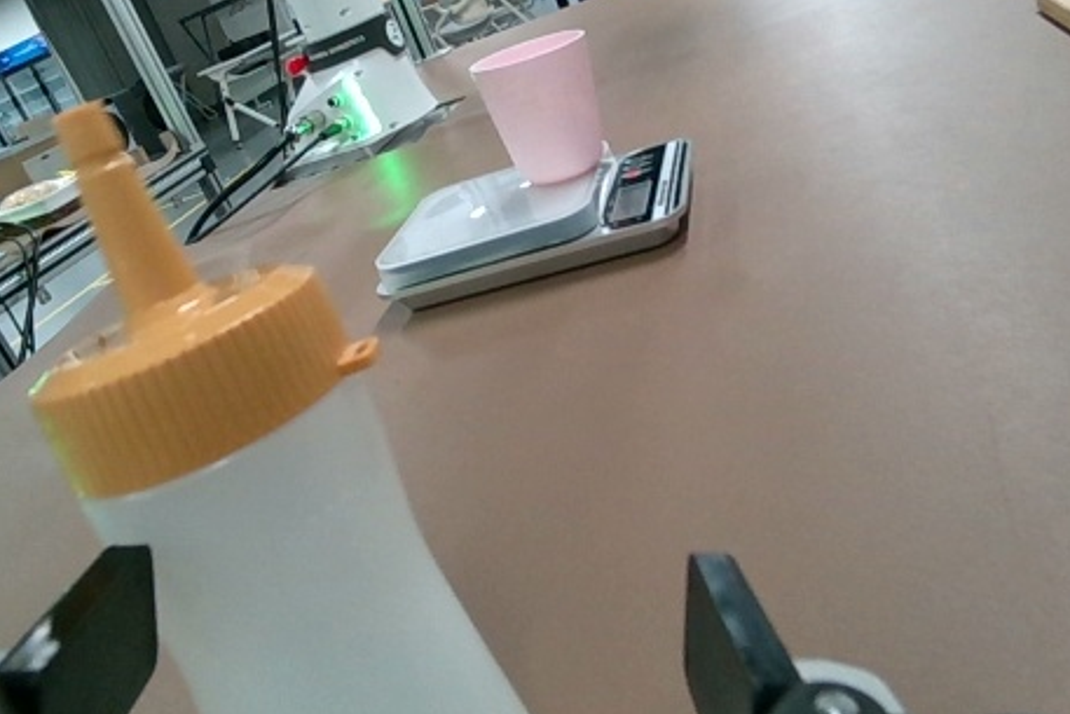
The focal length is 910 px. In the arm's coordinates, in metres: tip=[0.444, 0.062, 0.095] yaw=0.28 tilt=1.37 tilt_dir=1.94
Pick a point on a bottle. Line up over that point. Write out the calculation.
Bottle: at (286, 579)
Spot straight below the gripper: (428, 570)
Error right in the image ≈ -0.008 m
Error up in the image ≈ -0.031 m
Image right, in the arm's axes = (cos(yaw), sin(yaw)) = (cos(0.28), sin(0.28)) = (0.961, 0.276)
Image up, in the arm's axes = (-sin(yaw), cos(yaw)) = (-0.276, 0.961)
Move = error right * image right + error up * image up = -0.008 * (0.961, 0.276) + (-0.031) * (-0.276, 0.961) = (0.001, -0.032) m
Target = tip + move = (0.444, 0.062) + (0.001, -0.032) = (0.445, 0.030) m
Length of the move = sqrt(0.001^2 + (-0.032)^2) = 0.032 m
Lined up already (within 0.02 m)? 0.032 >= 0.02, so no
